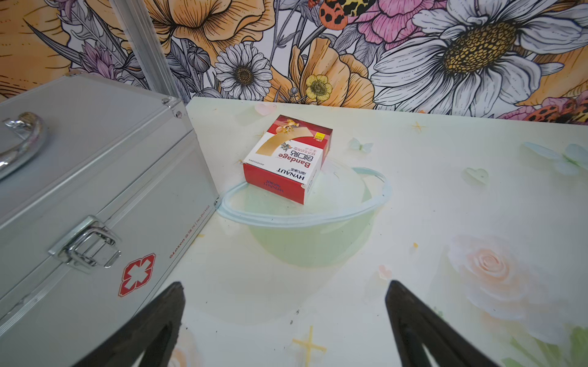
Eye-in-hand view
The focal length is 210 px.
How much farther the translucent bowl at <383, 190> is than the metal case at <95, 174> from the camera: 0.18 metres.
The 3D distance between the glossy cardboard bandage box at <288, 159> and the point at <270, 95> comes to 0.24 metres.
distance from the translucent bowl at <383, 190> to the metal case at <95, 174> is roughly 0.35 metres
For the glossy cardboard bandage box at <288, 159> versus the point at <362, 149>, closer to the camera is the glossy cardboard bandage box at <288, 159>.
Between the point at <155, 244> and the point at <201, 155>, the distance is 0.10 metres.
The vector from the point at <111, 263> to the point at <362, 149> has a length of 0.38 metres.
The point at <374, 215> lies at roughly 0.30 metres from the camera.
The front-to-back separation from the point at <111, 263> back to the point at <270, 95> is 0.31 metres.
